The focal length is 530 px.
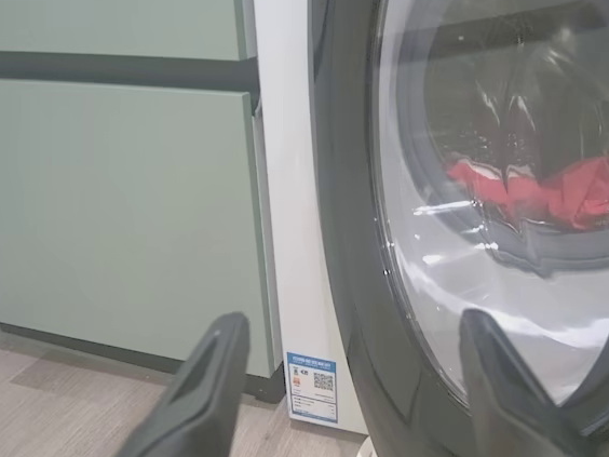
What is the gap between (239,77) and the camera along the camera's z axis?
0.58m

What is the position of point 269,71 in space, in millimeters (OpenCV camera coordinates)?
(-32, -153, 553)

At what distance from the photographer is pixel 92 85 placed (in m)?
0.66

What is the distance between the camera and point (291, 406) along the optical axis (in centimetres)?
74.7

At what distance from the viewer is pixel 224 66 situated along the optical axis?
0.59 m

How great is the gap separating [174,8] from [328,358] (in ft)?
1.40

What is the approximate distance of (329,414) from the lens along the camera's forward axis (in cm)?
72.3

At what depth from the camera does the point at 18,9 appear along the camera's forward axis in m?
0.65

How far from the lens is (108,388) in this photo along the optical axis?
912 millimetres

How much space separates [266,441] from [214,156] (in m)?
0.42

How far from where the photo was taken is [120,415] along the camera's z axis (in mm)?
844

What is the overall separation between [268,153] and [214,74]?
9.8 cm

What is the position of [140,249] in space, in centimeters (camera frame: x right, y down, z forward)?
(-21.5, 2.9, 73.6)

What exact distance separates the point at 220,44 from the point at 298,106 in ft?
0.33

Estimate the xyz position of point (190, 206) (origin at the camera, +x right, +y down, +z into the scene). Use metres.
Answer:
(-0.136, -0.025, 0.676)

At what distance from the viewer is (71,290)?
830 mm
